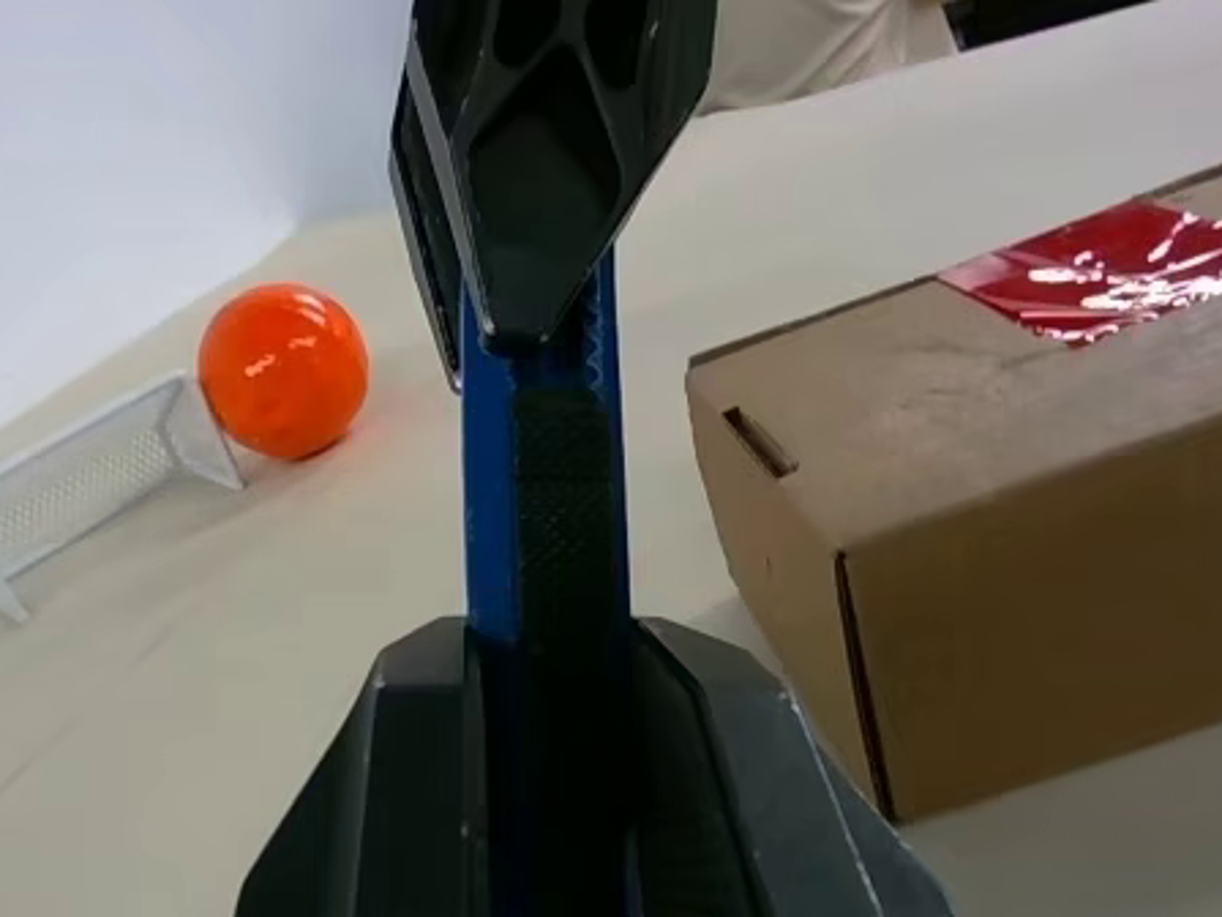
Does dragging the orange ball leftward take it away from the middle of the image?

yes

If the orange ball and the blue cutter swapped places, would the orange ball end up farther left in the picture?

no

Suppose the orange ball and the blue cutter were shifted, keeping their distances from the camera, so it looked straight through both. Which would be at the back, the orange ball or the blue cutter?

the orange ball

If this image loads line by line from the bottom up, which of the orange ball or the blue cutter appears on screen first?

the blue cutter

